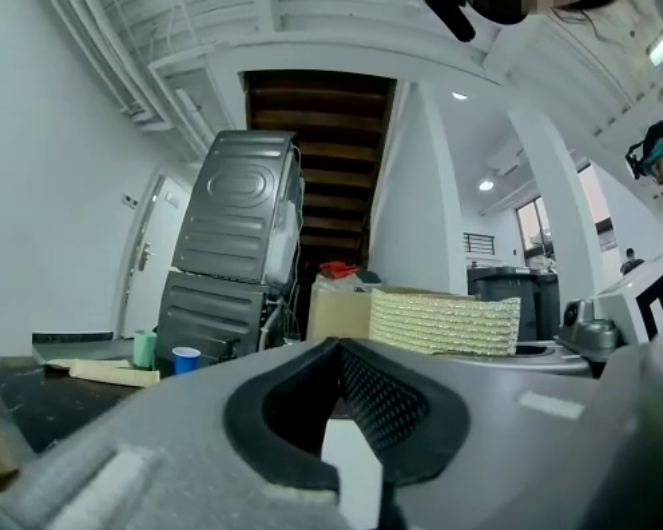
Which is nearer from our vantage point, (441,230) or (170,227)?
(441,230)

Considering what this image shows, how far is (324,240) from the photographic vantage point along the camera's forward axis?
2.471 m

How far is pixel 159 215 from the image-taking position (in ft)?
6.796

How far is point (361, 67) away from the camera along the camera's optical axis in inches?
39.46

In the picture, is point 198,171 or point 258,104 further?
point 198,171

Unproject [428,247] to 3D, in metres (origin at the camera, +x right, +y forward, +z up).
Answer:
(0.526, 1.027, 0.086)

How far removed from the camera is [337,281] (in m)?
0.828

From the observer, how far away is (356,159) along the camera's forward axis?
5.572 ft

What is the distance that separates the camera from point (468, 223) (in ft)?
12.301

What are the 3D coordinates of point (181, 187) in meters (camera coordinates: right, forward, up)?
(-2.153, 2.348, 1.045)

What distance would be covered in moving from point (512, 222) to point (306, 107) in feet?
17.058

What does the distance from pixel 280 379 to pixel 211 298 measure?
0.896 metres

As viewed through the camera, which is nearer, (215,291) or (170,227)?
(215,291)

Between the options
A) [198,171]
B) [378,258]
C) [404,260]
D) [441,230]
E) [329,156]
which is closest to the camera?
[441,230]

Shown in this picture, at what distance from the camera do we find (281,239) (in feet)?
3.114

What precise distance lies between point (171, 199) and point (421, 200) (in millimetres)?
2963

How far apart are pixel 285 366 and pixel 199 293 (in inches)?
36.28

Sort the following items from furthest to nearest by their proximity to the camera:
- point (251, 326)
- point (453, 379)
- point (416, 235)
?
point (416, 235) → point (251, 326) → point (453, 379)

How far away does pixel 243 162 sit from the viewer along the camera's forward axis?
0.925 metres

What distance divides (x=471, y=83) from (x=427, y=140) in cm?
70.1

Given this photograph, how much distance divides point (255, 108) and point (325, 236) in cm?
160.3

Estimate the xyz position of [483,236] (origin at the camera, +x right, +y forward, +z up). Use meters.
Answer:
(3.283, 3.718, 0.531)

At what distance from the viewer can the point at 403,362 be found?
3.40 inches
